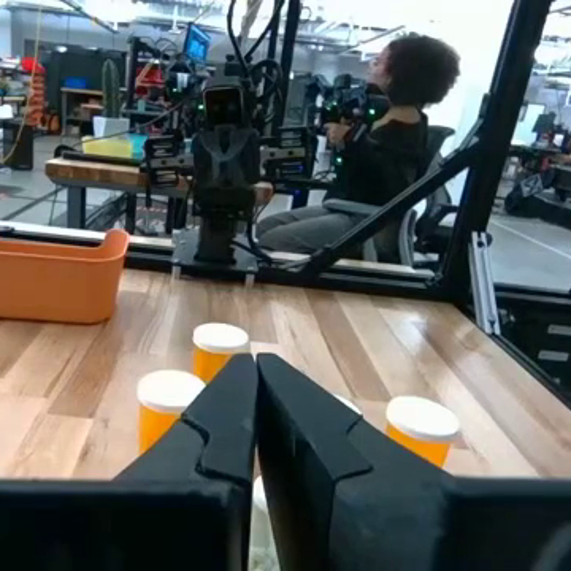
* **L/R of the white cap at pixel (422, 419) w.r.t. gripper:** right
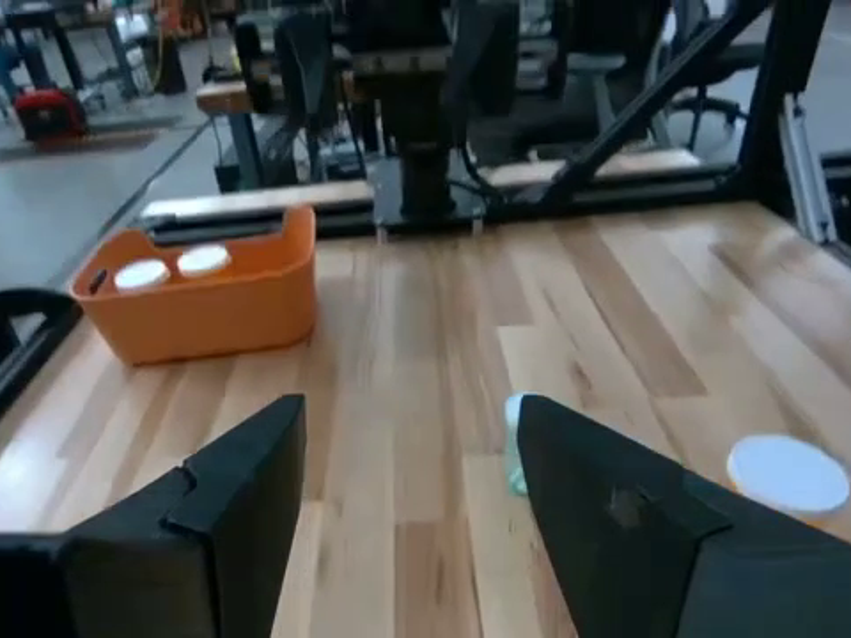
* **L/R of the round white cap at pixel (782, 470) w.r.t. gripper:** right
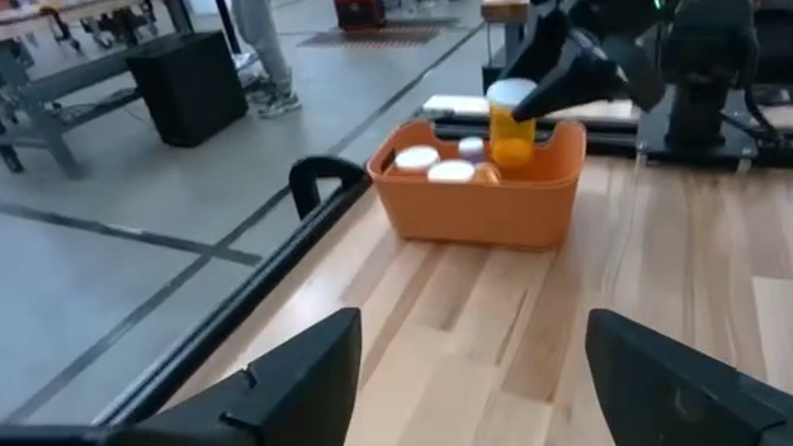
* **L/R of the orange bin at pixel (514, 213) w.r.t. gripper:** right
